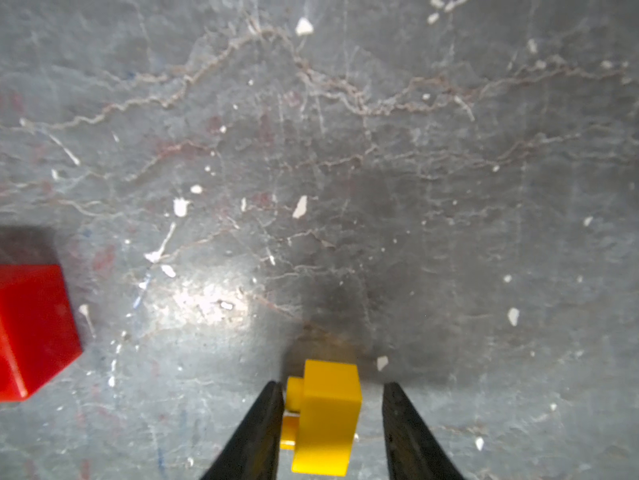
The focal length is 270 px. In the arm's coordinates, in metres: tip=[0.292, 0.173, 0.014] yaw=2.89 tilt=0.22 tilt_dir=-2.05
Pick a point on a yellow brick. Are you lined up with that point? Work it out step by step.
Yellow brick: pixel (328, 420)
Where the gripper would land: (338, 394)
Error right in the picture ~ -0.004 m
Error up in the picture ~ 0.001 m
Picture right, in the arm's axes = (cos(yaw), sin(yaw)) = (cos(2.89), sin(2.89)) = (-0.969, 0.249)
Picture up, in the arm's axes = (-sin(yaw), cos(yaw)) = (-0.249, -0.969)
Move = error right * picture right + error up * picture up = -0.004 * (-0.969, 0.249) + 0.001 * (-0.249, -0.969) = (0.004, -0.002) m
Target = tip + move = (0.292, 0.173) + (0.004, -0.002) = (0.296, 0.171) m
Length of the move = sqrt(0.004**2 + (-0.002)**2) = 0.004 m
Lined up (within 0.02 m)? 0.004 < 0.02, so yes
